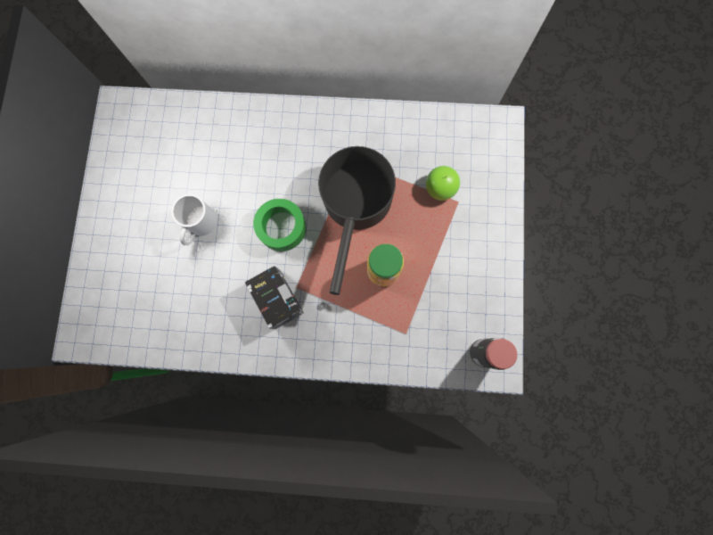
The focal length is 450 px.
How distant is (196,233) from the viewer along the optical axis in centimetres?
105.6

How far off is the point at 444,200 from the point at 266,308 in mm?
475

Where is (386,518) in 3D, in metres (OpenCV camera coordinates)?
(0.117, 0.984, 1.781)

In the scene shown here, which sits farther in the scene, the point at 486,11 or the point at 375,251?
the point at 486,11

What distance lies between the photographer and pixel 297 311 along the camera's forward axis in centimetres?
97.7

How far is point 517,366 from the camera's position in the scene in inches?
39.86

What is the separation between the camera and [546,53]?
2.10 m

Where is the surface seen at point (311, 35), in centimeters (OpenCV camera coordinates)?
(-11.4, -58.8, 115.0)

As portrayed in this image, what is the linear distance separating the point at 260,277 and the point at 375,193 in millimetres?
336

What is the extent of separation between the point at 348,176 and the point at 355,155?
0.203ft

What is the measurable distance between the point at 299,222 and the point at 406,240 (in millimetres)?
252

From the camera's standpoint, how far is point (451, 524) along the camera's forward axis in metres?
1.77

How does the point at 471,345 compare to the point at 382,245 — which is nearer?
the point at 382,245

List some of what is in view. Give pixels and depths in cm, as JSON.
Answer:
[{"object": "jar", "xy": [384, 265], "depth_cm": 92.3}, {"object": "mug", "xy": [192, 214], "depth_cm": 108.6}, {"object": "box", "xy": [274, 298], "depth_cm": 98.3}, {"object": "pot", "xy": [355, 195], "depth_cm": 108.2}]

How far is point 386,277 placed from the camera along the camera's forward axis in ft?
3.04

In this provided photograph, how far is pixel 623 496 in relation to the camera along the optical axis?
1.77m

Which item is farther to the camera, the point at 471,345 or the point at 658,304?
the point at 658,304

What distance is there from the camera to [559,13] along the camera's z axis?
213.4 cm
